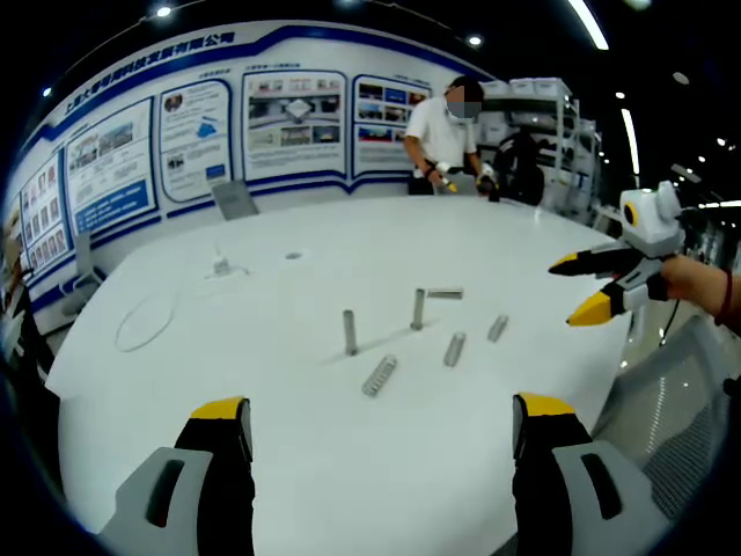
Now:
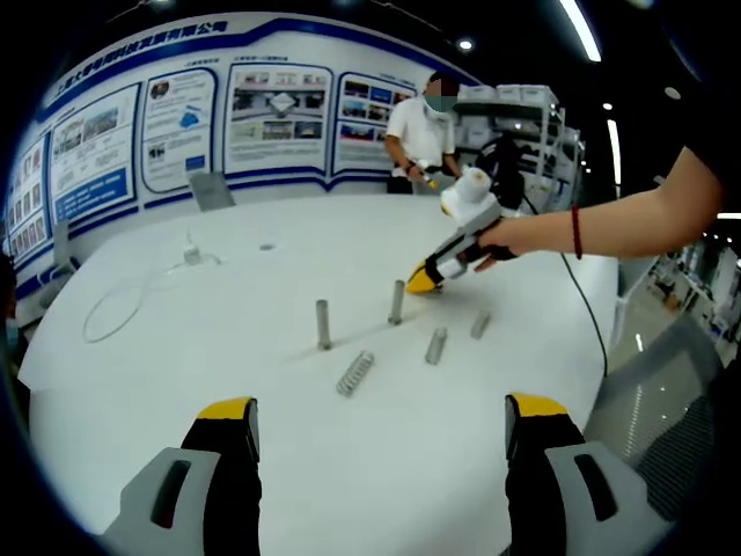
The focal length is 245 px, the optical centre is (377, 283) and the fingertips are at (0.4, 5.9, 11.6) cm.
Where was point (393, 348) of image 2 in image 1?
[414, 351]
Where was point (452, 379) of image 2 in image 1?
[470, 380]
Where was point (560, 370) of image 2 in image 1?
[571, 369]
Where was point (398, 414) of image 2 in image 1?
[418, 413]
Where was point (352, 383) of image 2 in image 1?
[377, 386]
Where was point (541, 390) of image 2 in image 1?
[551, 390]
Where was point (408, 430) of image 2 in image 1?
[426, 428]
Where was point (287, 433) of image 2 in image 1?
[315, 433]
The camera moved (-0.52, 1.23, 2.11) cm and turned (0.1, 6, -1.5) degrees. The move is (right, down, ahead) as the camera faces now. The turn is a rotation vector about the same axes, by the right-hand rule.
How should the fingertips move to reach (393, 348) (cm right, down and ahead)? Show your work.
Match in image 1: (414, 351)
Lens distortion: small
Without the rotation = (414, 351) rotated by (-0.1, -6, 1.5) degrees = (386, 351)
Shift in x = 386 - 393 = -7 px, too small to triangulate
Depth by eye ~ 27.0 cm
Right of the camera = (x - centre x) * depth / focal length = (393 - 377) * 27.0 / 245 = 1.8 cm
Down from the camera = (y - centre y) * depth / focal length = (348 - 283) * 27.0 / 245 = 7.2 cm
From the fingertips = (right, down, depth) - fingertips = (1.8, 7.2, 27.0) - (0.4, 5.9, 11.6) = (1.4, 1.3, 15.4) cm
Between the fingers? no
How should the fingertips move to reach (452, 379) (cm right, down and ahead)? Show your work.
Match in image 1: (470, 380)
Lens distortion: too large to triangulate
Depth by eye ~ 23.2 cm
Right of the camera ~ 7.7 cm
Down from the camera ~ 9.9 cm
From the fingertips = (right, down, depth) - fingertips = (7.7, 9.9, 23.2) - (0.4, 5.9, 11.6) = (7.3, 4.0, 11.6) cm
Between the fingers? no
